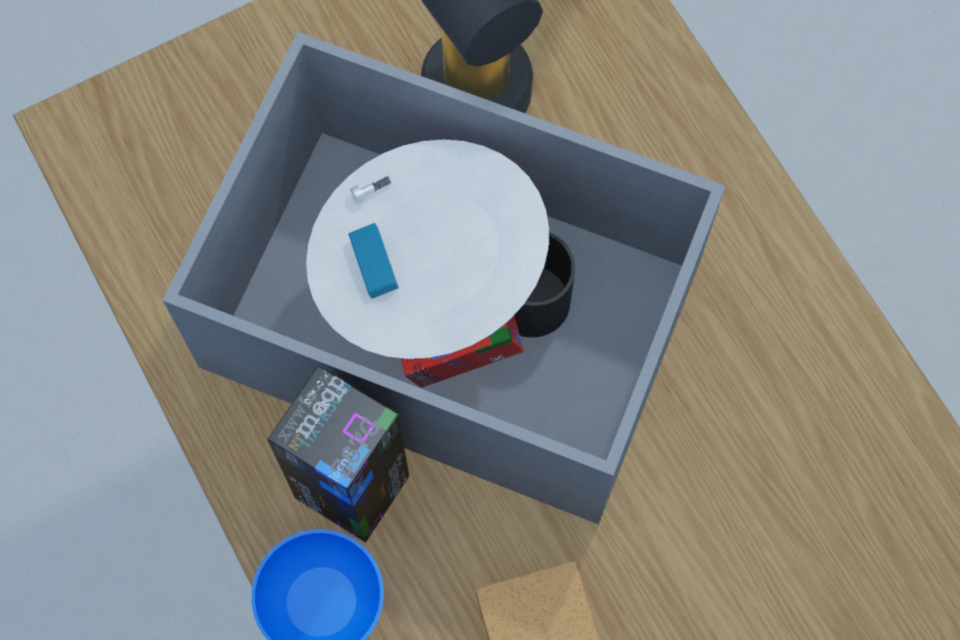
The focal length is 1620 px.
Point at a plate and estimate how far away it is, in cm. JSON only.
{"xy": [435, 247], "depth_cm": 134.2}
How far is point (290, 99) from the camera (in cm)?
138.2
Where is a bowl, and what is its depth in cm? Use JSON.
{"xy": [317, 589], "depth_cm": 136.9}
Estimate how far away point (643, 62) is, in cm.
154.3
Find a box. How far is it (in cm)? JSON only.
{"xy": [341, 453], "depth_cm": 121.6}
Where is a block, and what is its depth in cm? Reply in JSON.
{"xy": [373, 260], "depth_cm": 132.9}
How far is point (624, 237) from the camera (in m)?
1.46
